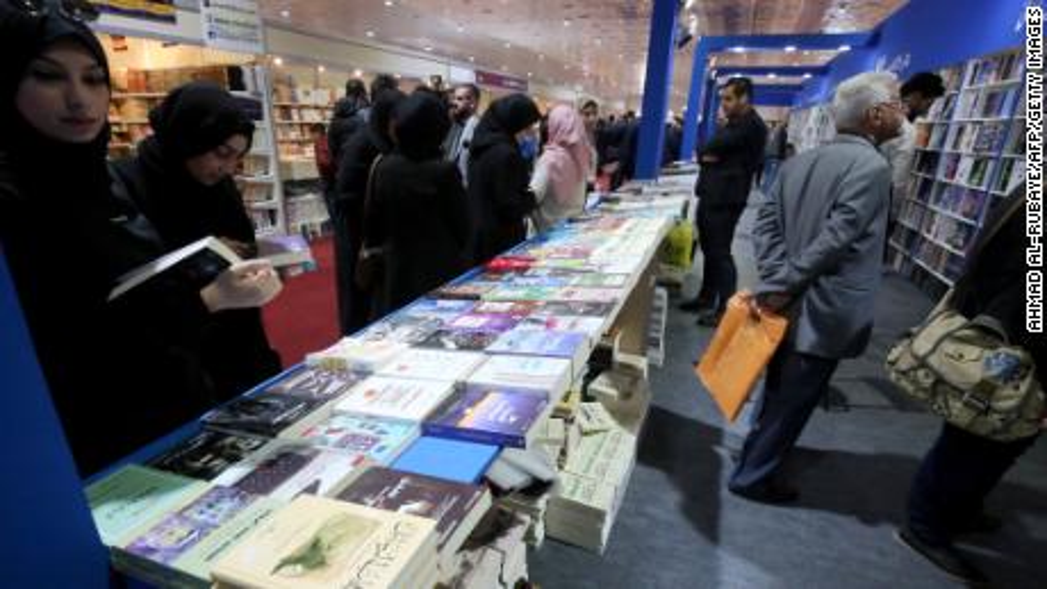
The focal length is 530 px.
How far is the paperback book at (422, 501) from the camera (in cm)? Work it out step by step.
Endpoints: (363, 471), (475, 527)
Actual size ≈ 19.3 cm
Apparent size = √((475 - 363)² + (527 - 471)²) = 125 px
Distance = focal length · actual size / apparent size = 530 · 19.3 / 125 = 81.8 cm
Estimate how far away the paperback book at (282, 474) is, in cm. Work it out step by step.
Endpoints: (213, 483), (370, 463)
Actual size ≈ 26.7 cm
Apparent size = √((370 - 213)² + (483 - 463)²) = 158 px
Distance = focal length · actual size / apparent size = 530 · 26.7 / 158 = 89.6 cm
